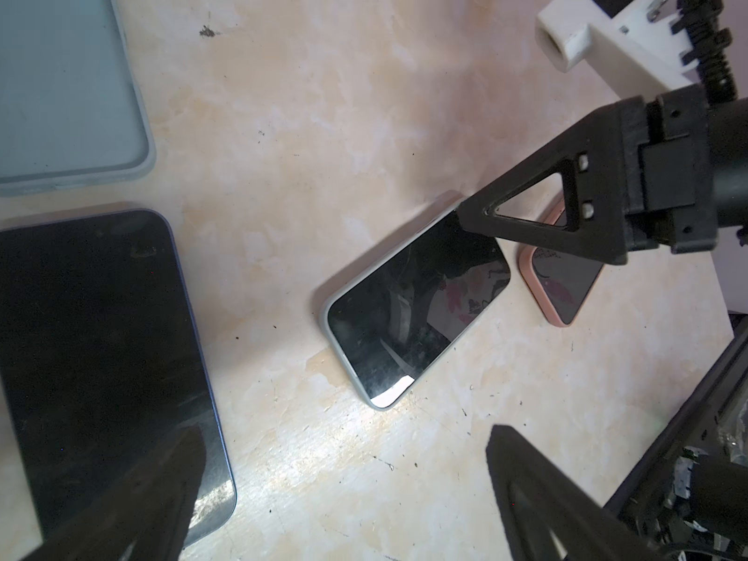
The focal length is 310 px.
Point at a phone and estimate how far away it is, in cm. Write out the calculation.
Location: (397, 316)
Edge pixels: (383, 258), (450, 345)
Size in the image = sqrt((450 - 383)^2 + (345 - 258)^2) = 110 px
True size: about 7.4 cm
Distance from the camera = focal length * true size / size in the image = 310 * 7.4 / 110 = 20.9 cm
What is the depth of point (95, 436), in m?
0.13
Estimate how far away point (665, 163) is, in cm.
13.3
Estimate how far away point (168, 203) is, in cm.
16.2
